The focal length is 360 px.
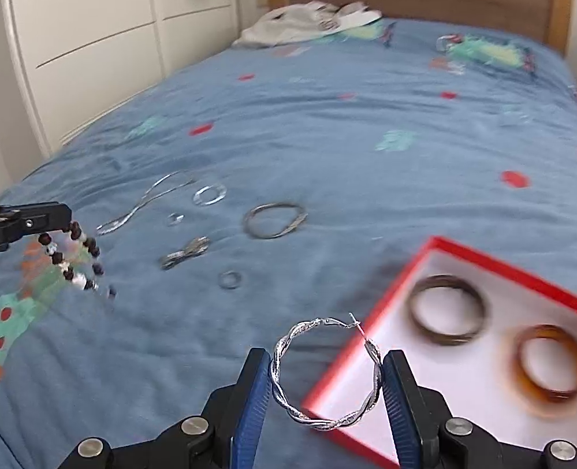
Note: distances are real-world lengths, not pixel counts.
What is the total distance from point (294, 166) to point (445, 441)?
457 mm

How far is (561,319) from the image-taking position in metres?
0.248

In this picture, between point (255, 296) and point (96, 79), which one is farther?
point (96, 79)

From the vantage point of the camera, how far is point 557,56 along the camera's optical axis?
1.022 m

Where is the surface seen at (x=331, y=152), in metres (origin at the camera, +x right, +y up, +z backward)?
(0.063, 0.124, -0.524)

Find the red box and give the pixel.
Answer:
[573,304]

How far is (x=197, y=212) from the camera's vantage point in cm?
44.3

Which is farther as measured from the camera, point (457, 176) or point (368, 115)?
point (368, 115)

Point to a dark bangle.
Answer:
(447, 317)

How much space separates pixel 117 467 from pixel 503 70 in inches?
54.05

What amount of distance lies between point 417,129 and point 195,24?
1573mm

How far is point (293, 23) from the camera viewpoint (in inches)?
53.40

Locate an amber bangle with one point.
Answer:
[553, 365]

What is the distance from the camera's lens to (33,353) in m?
0.305

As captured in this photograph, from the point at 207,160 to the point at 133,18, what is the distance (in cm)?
124.6

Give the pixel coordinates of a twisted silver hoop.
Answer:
(327, 373)

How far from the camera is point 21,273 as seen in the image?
0.416 meters

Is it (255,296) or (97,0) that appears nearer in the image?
(255,296)

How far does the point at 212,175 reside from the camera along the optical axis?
0.505 m

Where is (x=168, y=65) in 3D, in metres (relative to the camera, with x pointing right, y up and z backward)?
(-0.603, 0.835, -1.548)

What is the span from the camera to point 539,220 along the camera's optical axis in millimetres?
366
